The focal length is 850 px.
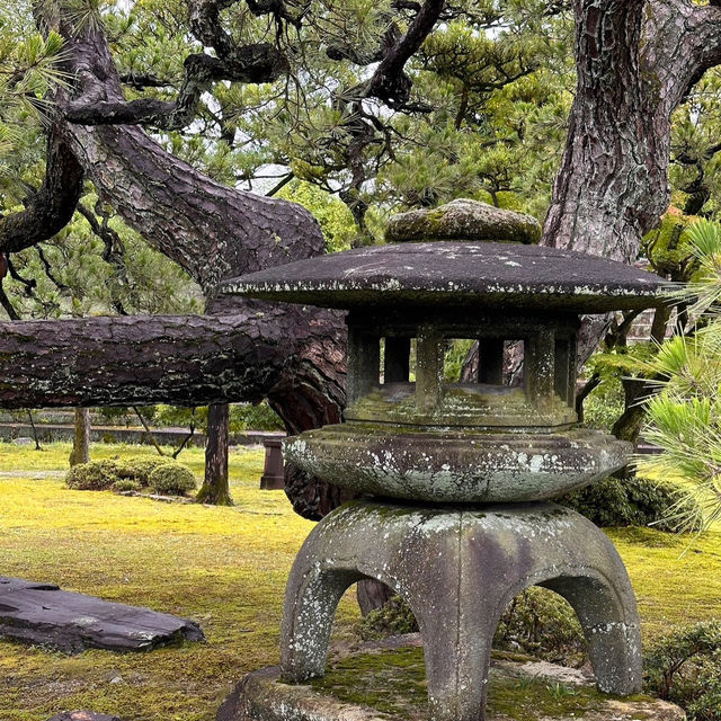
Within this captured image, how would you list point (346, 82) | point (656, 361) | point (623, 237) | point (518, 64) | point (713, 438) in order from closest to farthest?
point (713, 438), point (656, 361), point (623, 237), point (346, 82), point (518, 64)

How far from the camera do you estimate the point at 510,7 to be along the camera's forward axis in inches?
261

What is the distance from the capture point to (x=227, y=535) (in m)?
10.3

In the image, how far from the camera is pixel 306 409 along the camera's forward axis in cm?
543

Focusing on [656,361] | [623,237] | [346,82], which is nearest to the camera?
[656,361]

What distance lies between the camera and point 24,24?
5.68 metres

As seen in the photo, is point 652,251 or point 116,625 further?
point 652,251

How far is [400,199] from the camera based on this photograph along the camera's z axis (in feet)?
23.9

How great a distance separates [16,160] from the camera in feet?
24.2

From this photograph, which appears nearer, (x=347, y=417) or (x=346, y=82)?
(x=347, y=417)

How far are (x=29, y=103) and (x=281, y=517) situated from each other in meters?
8.58

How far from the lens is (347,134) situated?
6.77m

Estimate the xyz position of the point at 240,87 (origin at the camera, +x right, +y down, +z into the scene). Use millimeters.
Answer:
(-965, -2197, 6840)

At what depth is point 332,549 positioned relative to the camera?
3.80 m

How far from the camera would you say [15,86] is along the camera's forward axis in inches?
160

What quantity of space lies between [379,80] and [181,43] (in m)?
2.56

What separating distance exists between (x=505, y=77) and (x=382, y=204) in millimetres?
3480

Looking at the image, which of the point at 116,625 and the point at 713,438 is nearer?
the point at 713,438

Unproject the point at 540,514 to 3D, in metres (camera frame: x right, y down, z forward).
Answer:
(0.79, 0.68, 3.76)

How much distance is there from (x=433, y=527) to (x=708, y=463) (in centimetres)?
112

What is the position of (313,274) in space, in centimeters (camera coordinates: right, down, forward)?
(-19, -35, 345)

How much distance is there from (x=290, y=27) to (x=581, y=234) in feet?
10.6

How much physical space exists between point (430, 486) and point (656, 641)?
2545 millimetres
